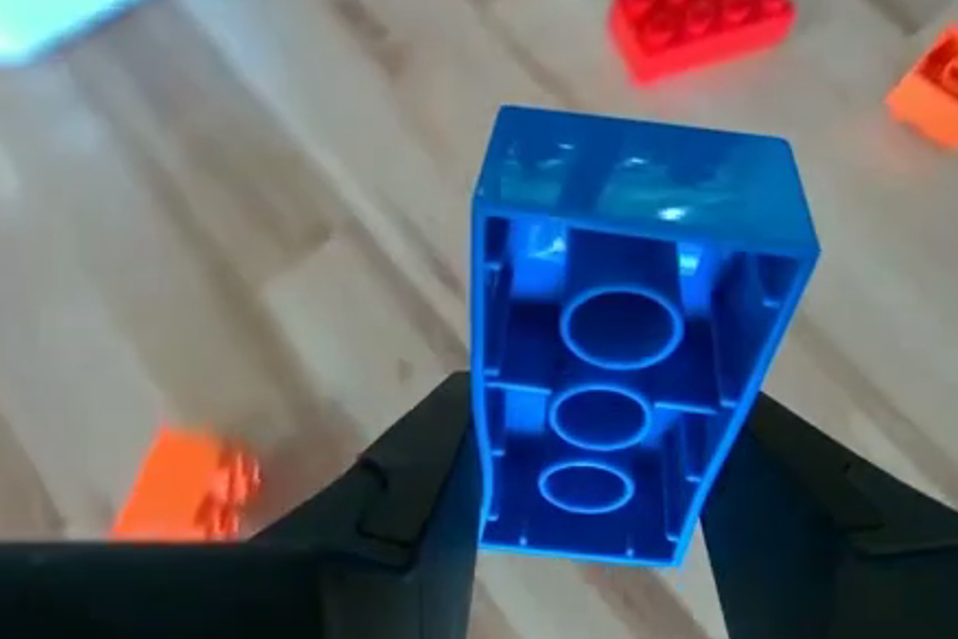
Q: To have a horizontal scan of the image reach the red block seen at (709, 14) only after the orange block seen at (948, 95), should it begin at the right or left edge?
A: Right
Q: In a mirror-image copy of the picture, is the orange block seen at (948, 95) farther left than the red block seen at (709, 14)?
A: Yes
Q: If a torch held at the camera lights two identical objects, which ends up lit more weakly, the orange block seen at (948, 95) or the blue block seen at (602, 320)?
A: The orange block
